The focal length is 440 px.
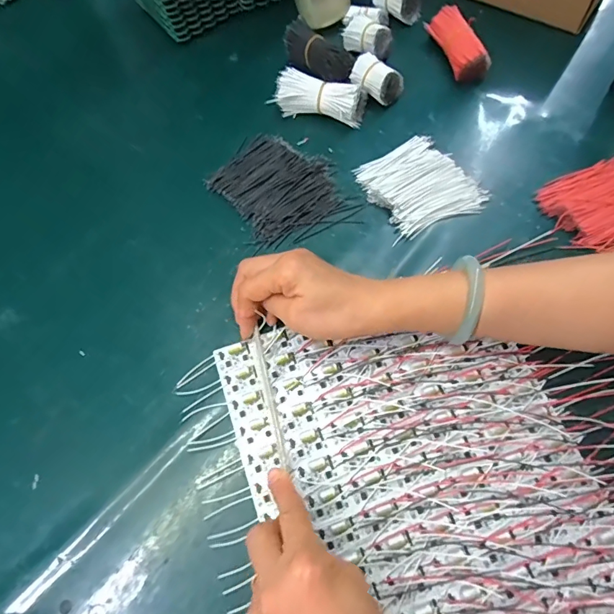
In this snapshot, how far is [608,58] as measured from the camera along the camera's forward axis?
49.4cm

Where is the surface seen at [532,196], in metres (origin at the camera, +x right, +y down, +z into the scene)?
(0.219, -0.107, 0.425)

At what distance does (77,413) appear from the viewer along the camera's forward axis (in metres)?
0.361

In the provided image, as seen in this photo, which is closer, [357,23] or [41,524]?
[41,524]

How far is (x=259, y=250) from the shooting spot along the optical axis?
1.373 ft

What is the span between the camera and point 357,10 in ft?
1.651

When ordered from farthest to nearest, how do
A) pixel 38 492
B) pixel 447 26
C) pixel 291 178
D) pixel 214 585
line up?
pixel 447 26
pixel 291 178
pixel 38 492
pixel 214 585

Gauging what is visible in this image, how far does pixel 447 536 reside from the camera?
313mm

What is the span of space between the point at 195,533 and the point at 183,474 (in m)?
0.043

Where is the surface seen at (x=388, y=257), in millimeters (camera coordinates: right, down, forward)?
(76, -46, 410)

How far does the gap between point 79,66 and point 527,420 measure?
638 millimetres

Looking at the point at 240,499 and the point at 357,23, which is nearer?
the point at 240,499

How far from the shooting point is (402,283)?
335mm

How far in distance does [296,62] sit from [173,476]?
44.1cm

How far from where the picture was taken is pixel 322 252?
0.417 meters

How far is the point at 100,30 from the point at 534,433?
66.6cm

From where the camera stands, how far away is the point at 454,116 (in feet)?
1.535

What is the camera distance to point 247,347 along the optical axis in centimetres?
38.1

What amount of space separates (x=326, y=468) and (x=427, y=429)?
0.085 metres

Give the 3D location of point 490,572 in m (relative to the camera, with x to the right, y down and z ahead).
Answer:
(0.126, 0.183, 0.302)

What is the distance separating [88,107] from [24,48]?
0.530 feet

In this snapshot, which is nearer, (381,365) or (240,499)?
(240,499)

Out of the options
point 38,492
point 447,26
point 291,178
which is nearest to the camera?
point 38,492
